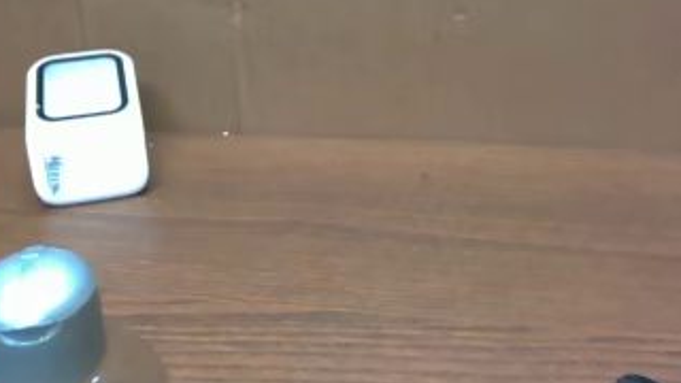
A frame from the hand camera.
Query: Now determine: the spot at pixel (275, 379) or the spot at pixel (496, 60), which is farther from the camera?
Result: the spot at pixel (496, 60)
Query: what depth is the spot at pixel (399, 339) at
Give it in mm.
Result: 395 mm
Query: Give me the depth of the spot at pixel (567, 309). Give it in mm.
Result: 419 mm
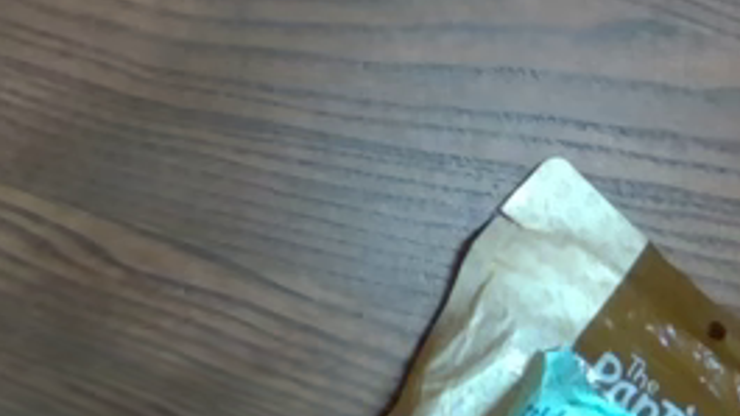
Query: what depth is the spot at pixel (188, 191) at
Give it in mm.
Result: 295 mm
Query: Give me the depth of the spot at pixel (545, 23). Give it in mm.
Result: 311 mm
